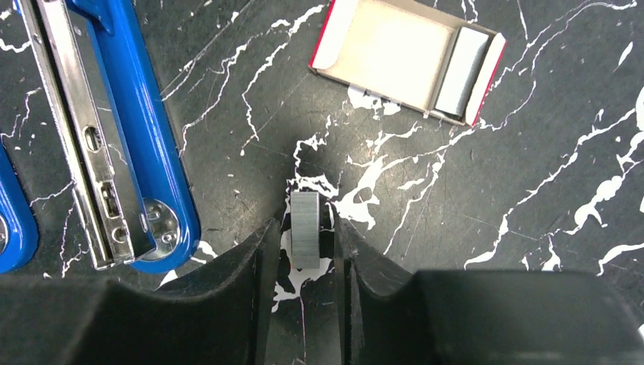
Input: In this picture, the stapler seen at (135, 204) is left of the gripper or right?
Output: left
